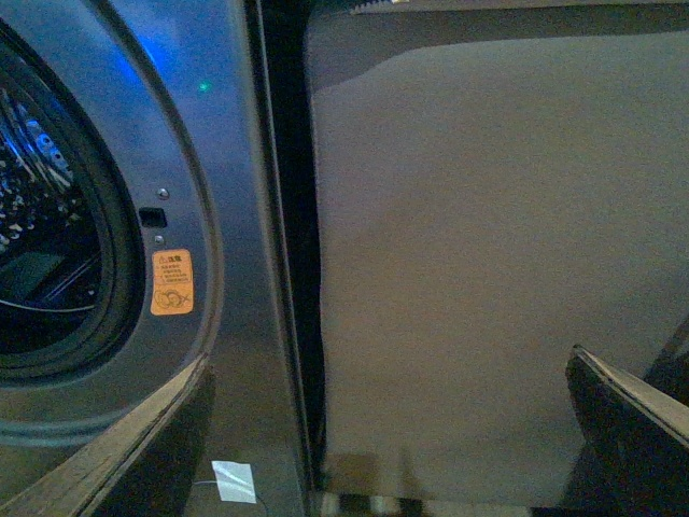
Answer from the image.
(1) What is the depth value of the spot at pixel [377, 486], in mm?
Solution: approximately 531 mm
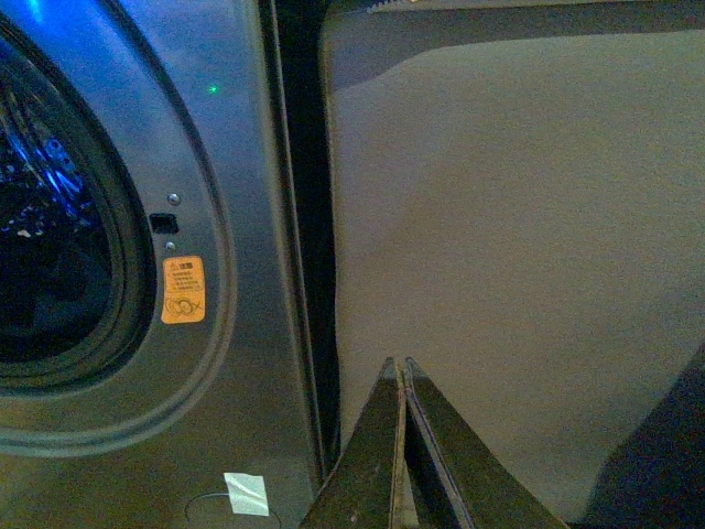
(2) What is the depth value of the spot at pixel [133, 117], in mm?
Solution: approximately 275 mm
